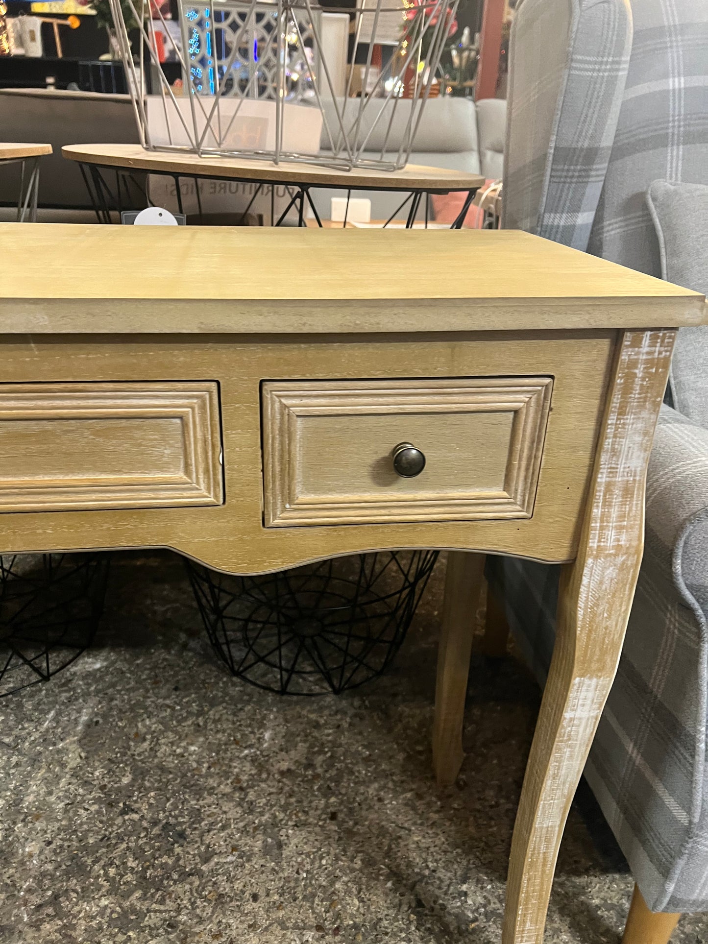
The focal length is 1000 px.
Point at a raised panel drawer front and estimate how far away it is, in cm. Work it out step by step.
Pixel: (387, 416)
Opposite edges: (265, 459), (543, 439)
Size in the image = sqrt((543 - 265)**2 + (459 - 439)**2) = 279 px
True size ~ 24.2 cm
Depth = focal length * true size / size in the image = 1000 * 24.2 / 279 = 86.7 cm
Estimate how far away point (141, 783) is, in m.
1.295
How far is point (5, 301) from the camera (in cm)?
77.2
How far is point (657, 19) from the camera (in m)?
1.222
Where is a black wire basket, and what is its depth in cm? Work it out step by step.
Pixel: (312, 618)
Opposite edges: (208, 635), (418, 601)
Size in the image = sqrt((418 - 208)**2 + (635 - 601)**2) = 213 px
True size ~ 33.5 cm
Depth = focal length * true size / size in the image = 1000 * 33.5 / 213 = 157.3 cm
